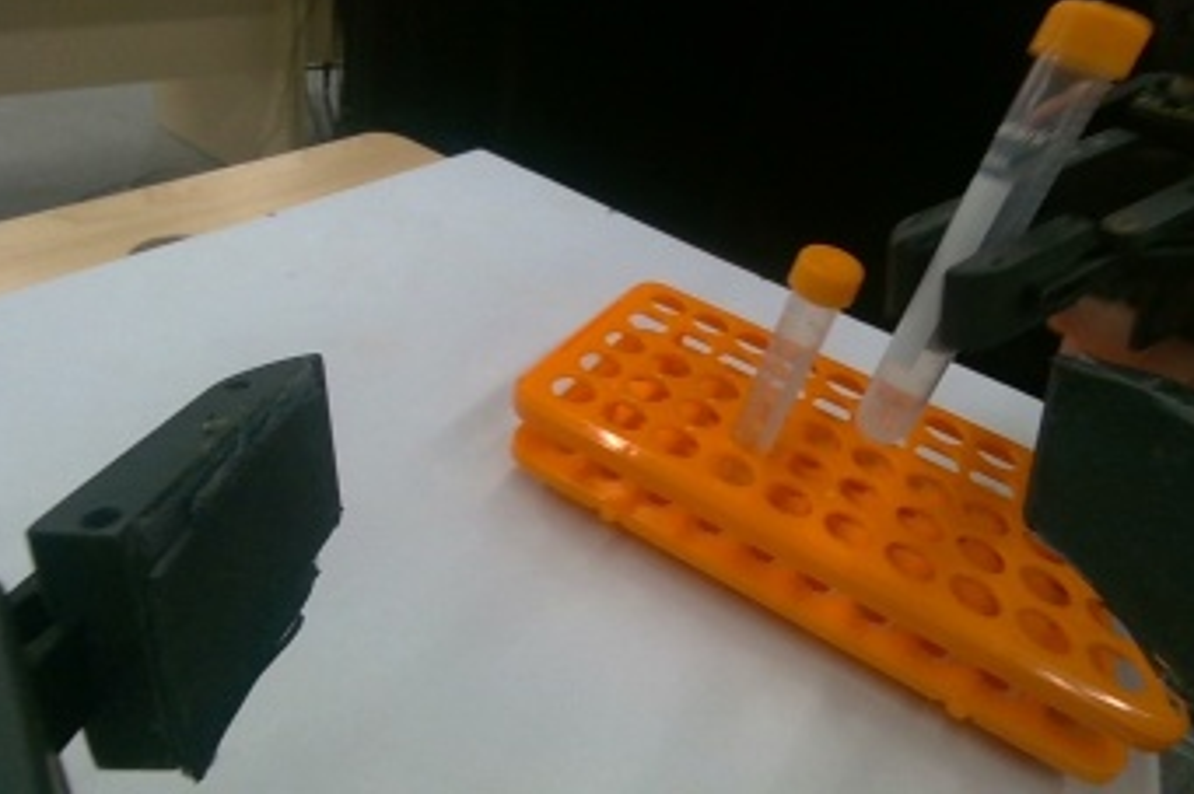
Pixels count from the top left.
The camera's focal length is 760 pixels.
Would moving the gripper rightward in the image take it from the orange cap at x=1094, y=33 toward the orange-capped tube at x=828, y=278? no
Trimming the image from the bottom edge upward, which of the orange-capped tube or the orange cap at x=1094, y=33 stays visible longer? the orange cap
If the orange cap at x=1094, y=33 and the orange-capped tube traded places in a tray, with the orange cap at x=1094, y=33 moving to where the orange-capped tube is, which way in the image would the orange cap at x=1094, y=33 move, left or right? left
